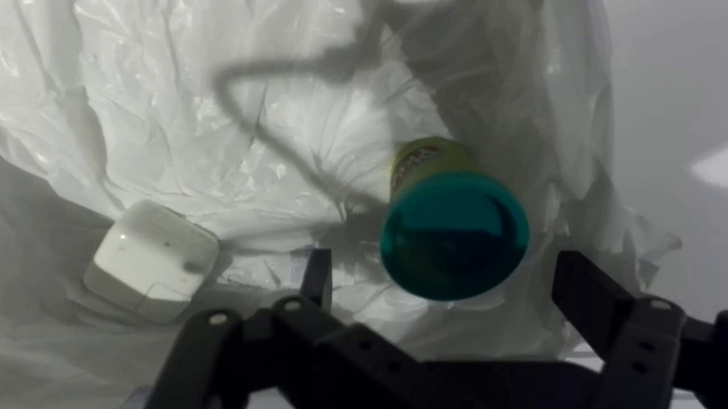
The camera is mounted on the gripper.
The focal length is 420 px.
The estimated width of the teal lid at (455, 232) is 5 cm.
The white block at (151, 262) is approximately 5 cm in width.
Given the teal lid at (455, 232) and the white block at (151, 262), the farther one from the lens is the white block.
